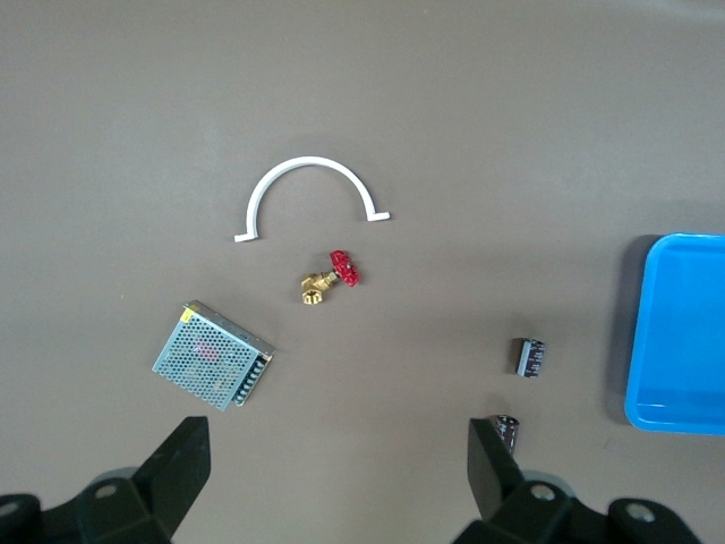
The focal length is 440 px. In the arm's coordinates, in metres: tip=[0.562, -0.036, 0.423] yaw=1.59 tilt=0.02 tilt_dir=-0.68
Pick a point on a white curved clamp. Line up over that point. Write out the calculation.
White curved clamp: at (303, 161)
Spot straight below the gripper: (362, 290)
Offset right in the image ≈ -0.071 m
Offset up in the image ≈ 0.168 m
Image right, in the arm's axes = (cos(yaw), sin(yaw)) = (cos(1.59), sin(1.59)) = (-0.019, 1.000)
Image up, in the arm's axes = (-sin(yaw), cos(yaw)) = (-1.000, -0.019)
Move = offset right * image right + offset up * image up = -0.071 * (-0.019, 1.000) + 0.168 * (-1.000, -0.019) = (-0.167, -0.074) m
New position = tip + move = (0.562, -0.036) + (-0.167, -0.074) = (0.395, -0.110) m
Distance to move = sqrt((-0.167)^2 + (-0.074)^2) = 0.183 m
Lined up before the move (within 0.02 m)? 0.183 >= 0.02, so no
